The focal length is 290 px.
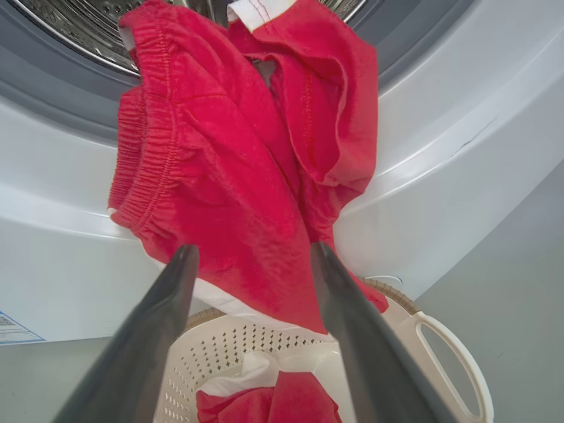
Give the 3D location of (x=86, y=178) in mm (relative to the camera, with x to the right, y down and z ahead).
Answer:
(-138, -24, 192)

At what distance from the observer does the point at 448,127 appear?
22.7 centimetres

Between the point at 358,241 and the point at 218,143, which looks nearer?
the point at 218,143

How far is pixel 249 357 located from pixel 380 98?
1.024ft

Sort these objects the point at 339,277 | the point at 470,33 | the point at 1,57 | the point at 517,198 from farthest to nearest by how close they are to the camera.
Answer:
1. the point at 517,198
2. the point at 470,33
3. the point at 1,57
4. the point at 339,277

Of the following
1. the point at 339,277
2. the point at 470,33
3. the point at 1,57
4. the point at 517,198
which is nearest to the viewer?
the point at 339,277

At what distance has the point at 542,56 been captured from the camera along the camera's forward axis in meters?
0.194

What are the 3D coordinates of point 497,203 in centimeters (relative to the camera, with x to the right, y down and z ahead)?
(19.9, -0.7, 28.1)

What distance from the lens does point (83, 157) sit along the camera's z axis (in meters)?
0.181

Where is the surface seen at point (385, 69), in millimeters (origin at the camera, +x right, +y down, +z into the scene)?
(67, -93, 196)

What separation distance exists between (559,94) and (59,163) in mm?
341

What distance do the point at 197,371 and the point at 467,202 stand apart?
33.2 centimetres

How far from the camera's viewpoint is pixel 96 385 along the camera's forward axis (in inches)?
2.06

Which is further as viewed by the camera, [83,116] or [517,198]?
[517,198]

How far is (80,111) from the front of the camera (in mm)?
162

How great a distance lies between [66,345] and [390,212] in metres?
0.428

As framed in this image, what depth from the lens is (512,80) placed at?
20.4 centimetres

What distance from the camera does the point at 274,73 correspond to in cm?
18.8

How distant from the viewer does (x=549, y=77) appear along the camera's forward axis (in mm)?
200

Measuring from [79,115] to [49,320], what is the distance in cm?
24.7

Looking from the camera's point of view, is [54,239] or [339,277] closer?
[339,277]

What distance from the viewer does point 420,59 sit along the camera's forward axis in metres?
0.192

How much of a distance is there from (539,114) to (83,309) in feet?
1.406
